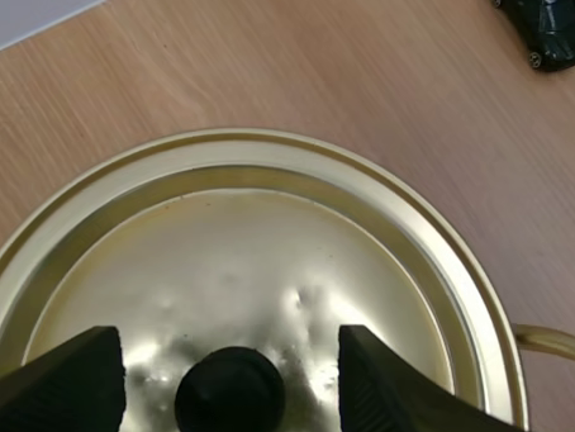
Which one is farther, camera-wise: the black knob at [229, 399] or the lid at [248, 235]? -> The lid.
Are the camera and the point at [391, 20] separated by more than 19 inches? (yes/no) -> No.
Give me the depth of the point at [88, 134]. Roughly is fine. -> 10 inches.
Tell me if the point at [285, 165] is beyond 11 inches from the camera. (yes/no) -> No.
From where the camera stands, is the point at [253, 238] or the point at [227, 419] closer? -> The point at [227, 419].
quick q: the point at [238, 96] under 4 inches from the cam? (yes/no) -> No.
What is the distance between the lid at [248, 235] and the black knob at [229, 399], measured point to point? Roughly is fine. -> 2 inches.
What's the depth of the point at [528, 280] in this frame? Roughly is fine. -> 9 inches.
